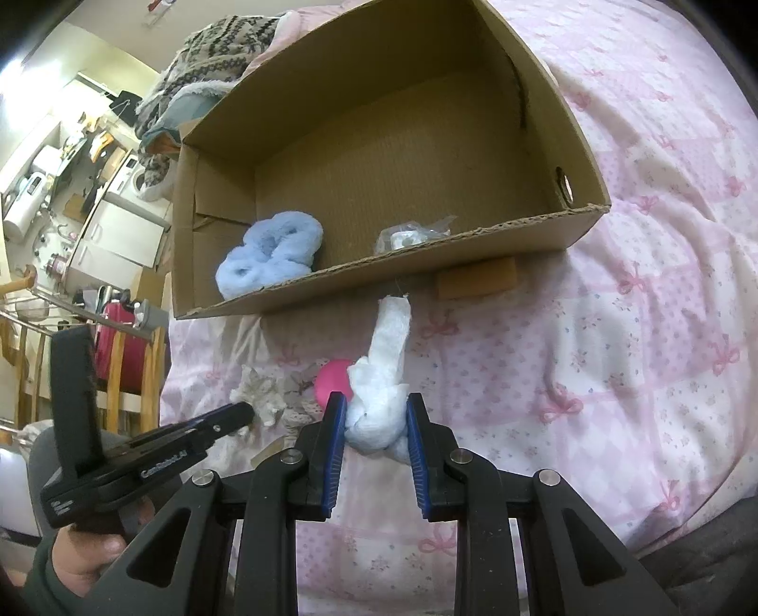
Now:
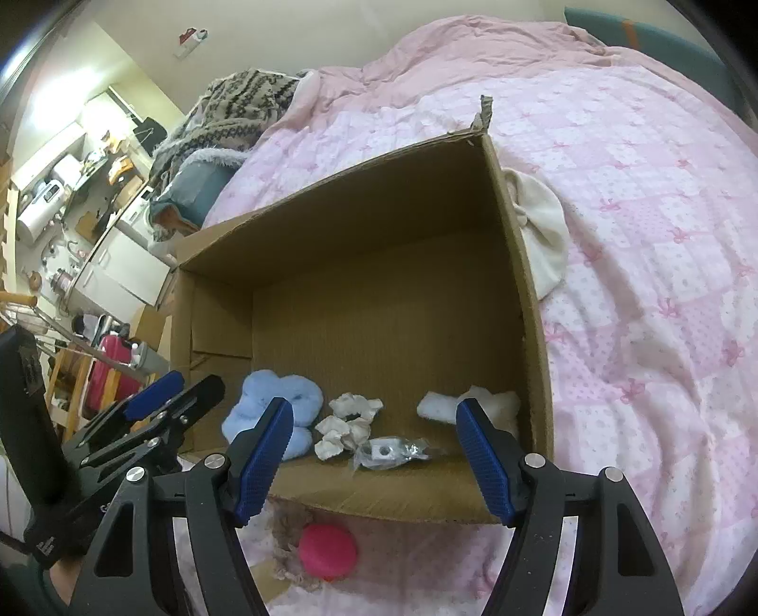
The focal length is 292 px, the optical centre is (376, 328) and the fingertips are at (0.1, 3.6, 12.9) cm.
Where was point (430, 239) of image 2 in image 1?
[427, 82]
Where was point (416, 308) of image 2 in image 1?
[420, 135]
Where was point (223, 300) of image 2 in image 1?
[226, 172]
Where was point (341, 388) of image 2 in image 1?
[349, 218]
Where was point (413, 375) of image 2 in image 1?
[424, 188]
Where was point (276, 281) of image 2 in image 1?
[278, 150]
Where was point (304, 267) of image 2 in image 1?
[306, 126]
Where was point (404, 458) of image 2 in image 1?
[429, 242]
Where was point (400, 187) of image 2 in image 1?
[393, 24]
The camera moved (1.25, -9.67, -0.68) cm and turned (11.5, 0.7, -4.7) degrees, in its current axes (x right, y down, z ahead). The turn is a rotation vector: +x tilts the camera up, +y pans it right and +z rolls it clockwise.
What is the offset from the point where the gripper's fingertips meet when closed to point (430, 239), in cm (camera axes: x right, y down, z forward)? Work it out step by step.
Match in image 1: (427, 82)
Lens distortion: too large to triangulate
Depth ≈ 23.3 cm
Right of the camera ≈ 4.5 cm
Down from the camera ≈ -7.4 cm
From the fingertips = (right, down, depth) - fingertips = (4.5, -7.4, 23.3) - (0.1, 3.6, 12.9) = (4.4, -11.0, 10.4) cm
Would the fingertips close on that exact spot? no
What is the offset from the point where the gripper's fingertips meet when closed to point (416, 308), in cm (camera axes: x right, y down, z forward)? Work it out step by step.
Match in image 1: (420, 135)
Lens distortion: too large to triangulate
Depth ≈ 23.1 cm
Right of the camera = (x - centre x) · depth / focal length = (416 - 376) · 23.1 / 292 = 3.2 cm
Down from the camera = (y - centre y) · depth / focal length = (308 - 328) · 23.1 / 292 = -1.6 cm
From the fingertips = (right, down, depth) - fingertips = (3.2, -1.6, 23.1) - (0.1, 3.6, 12.9) = (3.1, -5.2, 10.2) cm
Would the fingertips close on that exact spot? no
